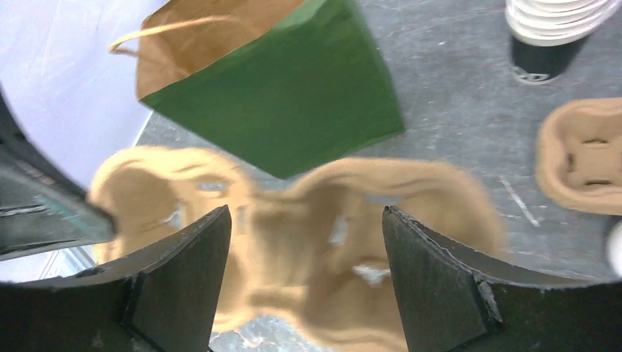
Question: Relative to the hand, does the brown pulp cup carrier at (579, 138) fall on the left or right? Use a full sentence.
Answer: The side of the gripper that the brown pulp cup carrier at (579, 138) is on is the right.

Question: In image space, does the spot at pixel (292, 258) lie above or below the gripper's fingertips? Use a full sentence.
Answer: In the frame, the spot at pixel (292, 258) is below the gripper's fingertips.

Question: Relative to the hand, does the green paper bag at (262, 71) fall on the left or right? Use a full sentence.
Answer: The side of the gripper that the green paper bag at (262, 71) is on is the left.

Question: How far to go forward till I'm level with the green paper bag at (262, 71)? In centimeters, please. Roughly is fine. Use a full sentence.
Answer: Ignoring sideways offset, the green paper bag at (262, 71) is ahead of the fingertips along the approach axis by 17cm.

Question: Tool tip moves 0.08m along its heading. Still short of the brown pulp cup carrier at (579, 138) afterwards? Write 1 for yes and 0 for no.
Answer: 1

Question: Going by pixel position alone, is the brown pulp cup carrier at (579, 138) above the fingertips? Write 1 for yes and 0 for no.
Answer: 1.

